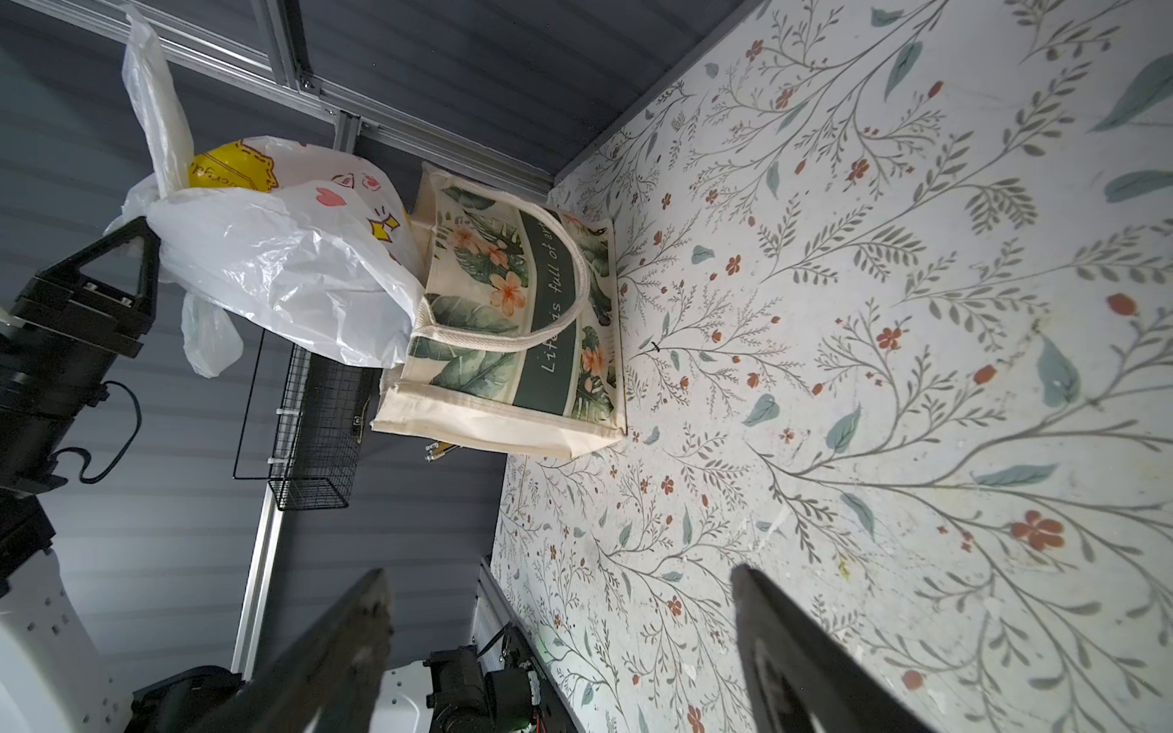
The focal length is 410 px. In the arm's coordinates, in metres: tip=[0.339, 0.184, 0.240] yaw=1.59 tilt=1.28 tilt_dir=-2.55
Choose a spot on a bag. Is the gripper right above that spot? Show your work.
Bag: at (286, 266)
Going straight down, the gripper lands at: (988, 581)
Offset right in the image ≈ -0.257 m
Offset up in the image ≈ 0.221 m
Image right, in the arm's axes = (cos(yaw), sin(yaw)) = (cos(1.59), sin(1.59)) = (-0.019, 1.000)
Image up, in the arm's axes = (-sin(yaw), cos(yaw)) = (-1.000, -0.019)
Move = offset right · image right + offset up · image up = -0.257 · (-0.019, 1.000) + 0.221 · (-1.000, -0.019) = (-0.216, -0.261) m
Target = tip + move = (0.339, 0.184) + (-0.216, -0.261) = (0.123, -0.077) m
Distance to move = √((-0.216)² + (-0.261)²) = 0.339 m
Lined up (within 0.02 m)? 0.339 ≥ 0.02, so no
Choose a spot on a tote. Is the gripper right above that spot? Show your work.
Tote: at (507, 330)
Going straight down, the gripper lands at: (988, 581)
Offset right in the image ≈ -0.235 m
Offset up in the image ≈ 0.205 m
Image right, in the arm's axes = (cos(yaw), sin(yaw)) = (cos(1.59), sin(1.59)) = (-0.019, 1.000)
Image up, in the arm's axes = (-sin(yaw), cos(yaw)) = (-1.000, -0.019)
Move = offset right · image right + offset up · image up = -0.235 · (-0.019, 1.000) + 0.205 · (-1.000, -0.019) = (-0.201, -0.239) m
Target = tip + move = (0.339, 0.184) + (-0.201, -0.239) = (0.138, -0.055) m
Distance to move = √((-0.201)² + (-0.239)²) = 0.312 m
Lined up (within 0.02 m)? 0.312 ≥ 0.02, so no
